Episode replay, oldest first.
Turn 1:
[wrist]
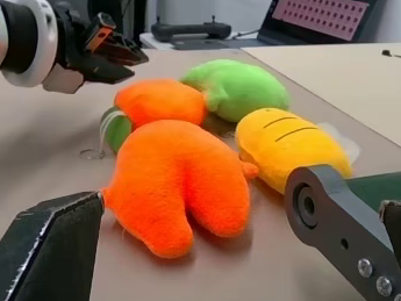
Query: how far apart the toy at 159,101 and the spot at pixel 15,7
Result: 13 centimetres
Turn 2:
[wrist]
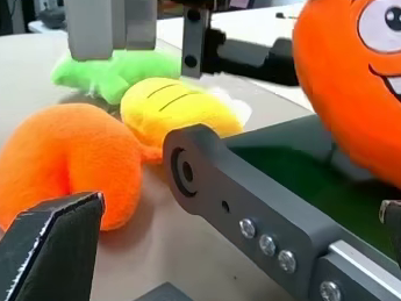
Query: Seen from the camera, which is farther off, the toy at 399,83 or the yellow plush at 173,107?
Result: the yellow plush
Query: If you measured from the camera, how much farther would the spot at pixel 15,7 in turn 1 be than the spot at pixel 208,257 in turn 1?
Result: 6 centimetres
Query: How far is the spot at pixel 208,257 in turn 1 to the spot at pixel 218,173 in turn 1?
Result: 5 centimetres
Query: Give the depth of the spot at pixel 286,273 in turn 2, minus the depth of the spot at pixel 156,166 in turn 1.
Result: -11 centimetres
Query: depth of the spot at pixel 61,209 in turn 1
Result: 8 centimetres
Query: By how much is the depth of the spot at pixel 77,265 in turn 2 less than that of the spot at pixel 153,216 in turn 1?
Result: 18 centimetres
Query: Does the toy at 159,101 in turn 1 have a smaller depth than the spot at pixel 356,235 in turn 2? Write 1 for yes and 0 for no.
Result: 0
